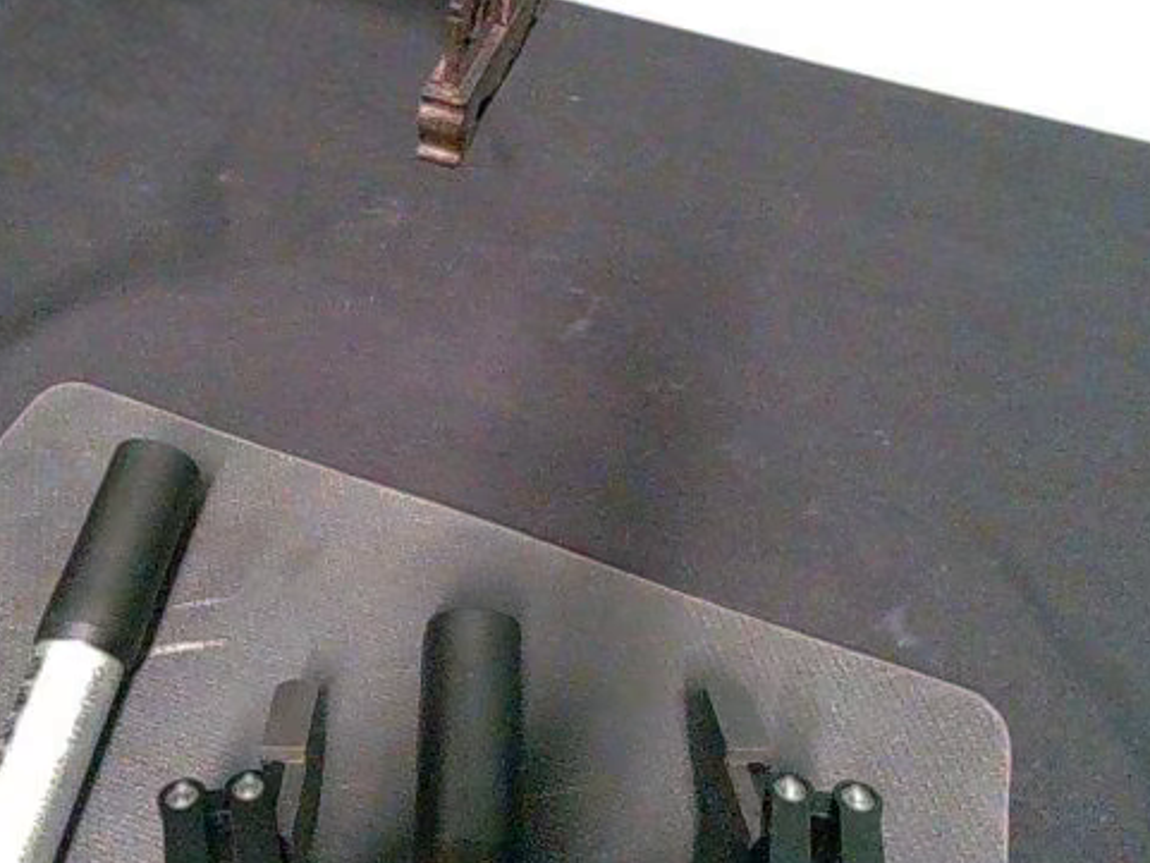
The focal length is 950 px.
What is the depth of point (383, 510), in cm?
21.3
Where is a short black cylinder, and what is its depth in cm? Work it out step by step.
Pixel: (469, 735)
Edge pixels: (416, 757), (519, 761)
Apparent span = sqrt((519 - 416)**2 + (761 - 757)**2) = 103 px
Real span ~ 1.8 cm
Distance from the camera = focal length * real span / apparent span = 950 * 1.8 / 103 = 16.6 cm
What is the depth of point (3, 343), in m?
0.24
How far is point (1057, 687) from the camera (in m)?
0.20
